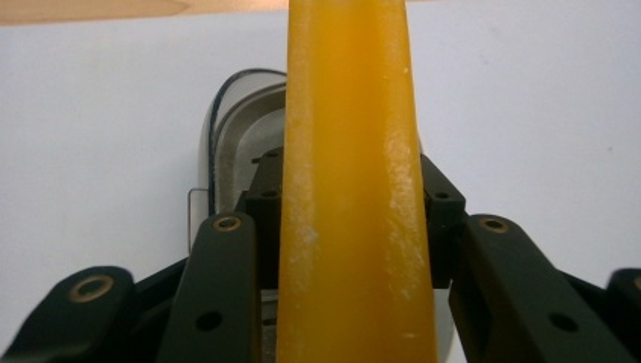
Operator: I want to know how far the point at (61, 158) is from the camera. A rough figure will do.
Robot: 151 mm
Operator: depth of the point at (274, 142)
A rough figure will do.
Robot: 143 mm
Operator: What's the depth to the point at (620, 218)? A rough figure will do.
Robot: 206 mm
